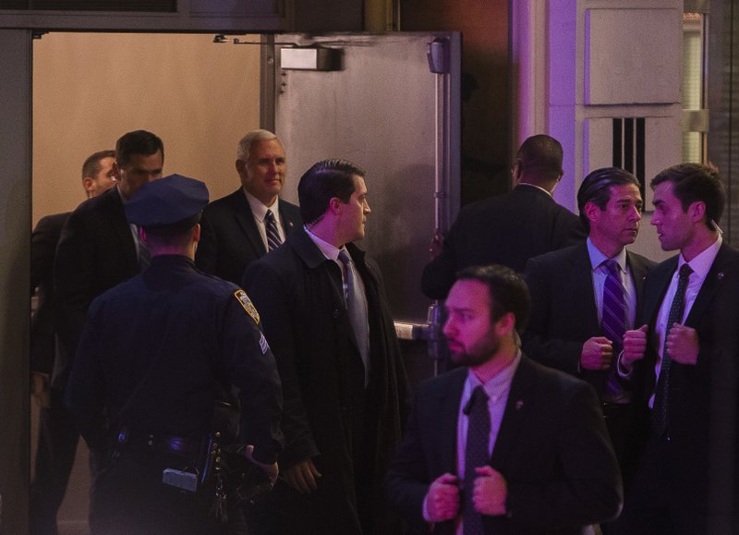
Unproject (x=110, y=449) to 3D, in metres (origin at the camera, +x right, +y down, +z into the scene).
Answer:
(-0.86, 0.60, 8.66)

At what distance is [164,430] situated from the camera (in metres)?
8.52

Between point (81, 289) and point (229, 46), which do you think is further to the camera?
point (229, 46)

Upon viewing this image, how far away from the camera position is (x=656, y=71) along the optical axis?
13672 mm

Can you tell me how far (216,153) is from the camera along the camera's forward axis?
17.1 m

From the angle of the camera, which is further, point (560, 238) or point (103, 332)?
point (560, 238)

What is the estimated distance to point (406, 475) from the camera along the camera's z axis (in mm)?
7293

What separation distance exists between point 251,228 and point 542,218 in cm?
155

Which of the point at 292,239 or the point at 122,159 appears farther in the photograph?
the point at 122,159

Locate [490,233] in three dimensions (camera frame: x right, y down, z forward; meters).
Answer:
(0.56, -0.16, 12.16)

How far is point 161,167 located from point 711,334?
4294mm

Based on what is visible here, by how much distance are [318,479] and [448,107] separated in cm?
385

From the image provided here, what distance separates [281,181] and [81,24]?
1546mm

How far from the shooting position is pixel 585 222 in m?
11.1

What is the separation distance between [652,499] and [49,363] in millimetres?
4646

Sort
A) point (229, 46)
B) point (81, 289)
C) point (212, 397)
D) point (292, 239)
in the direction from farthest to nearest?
1. point (229, 46)
2. point (81, 289)
3. point (292, 239)
4. point (212, 397)

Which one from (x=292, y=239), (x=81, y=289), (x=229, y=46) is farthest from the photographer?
(x=229, y=46)

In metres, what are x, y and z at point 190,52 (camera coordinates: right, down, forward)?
(-1.17, -1.40, 17.00)

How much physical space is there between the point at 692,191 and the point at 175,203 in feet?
7.13

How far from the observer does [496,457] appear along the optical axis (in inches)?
269

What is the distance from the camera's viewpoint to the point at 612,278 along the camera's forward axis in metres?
10.6

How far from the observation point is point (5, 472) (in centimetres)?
1373

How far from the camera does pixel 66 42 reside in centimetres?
1645
